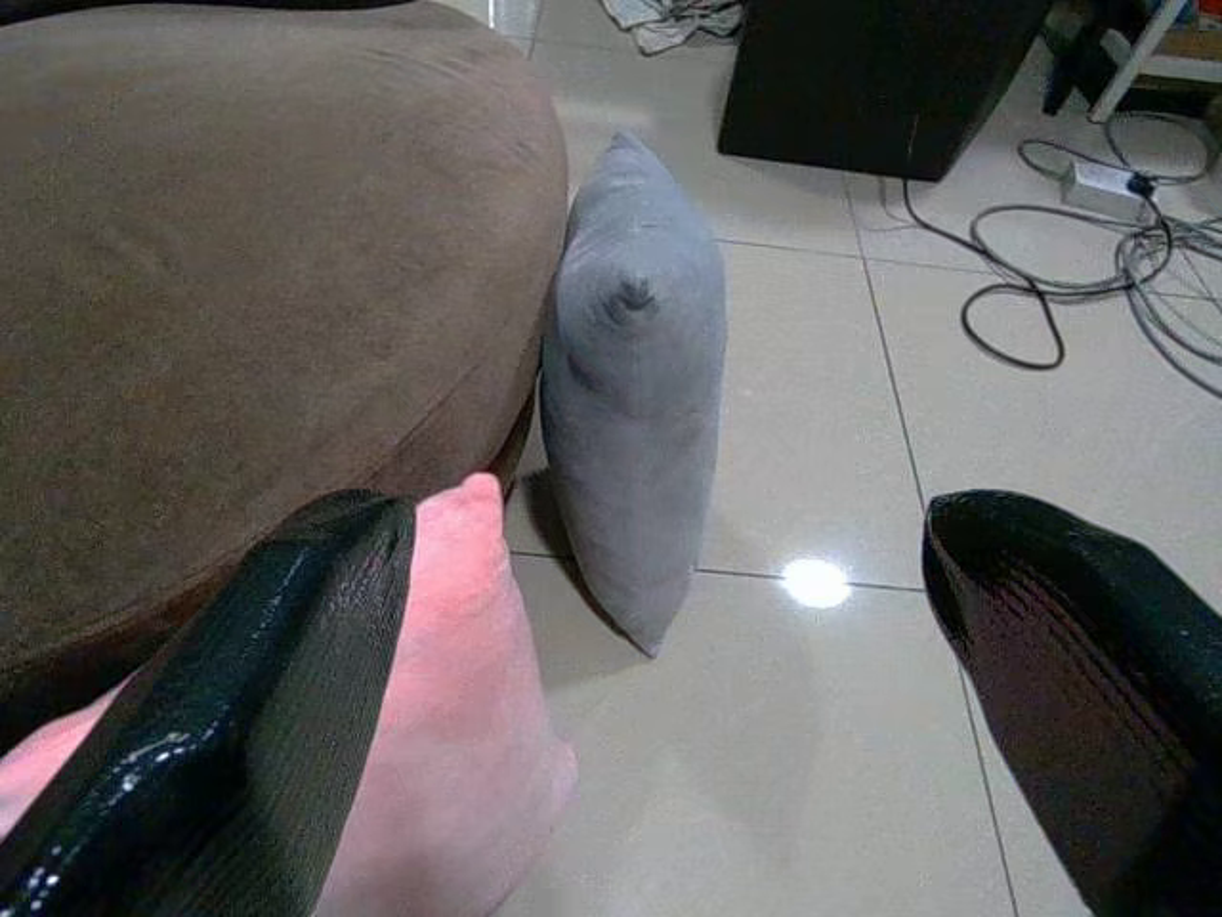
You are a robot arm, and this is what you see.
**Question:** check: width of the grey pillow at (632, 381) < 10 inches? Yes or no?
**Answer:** yes

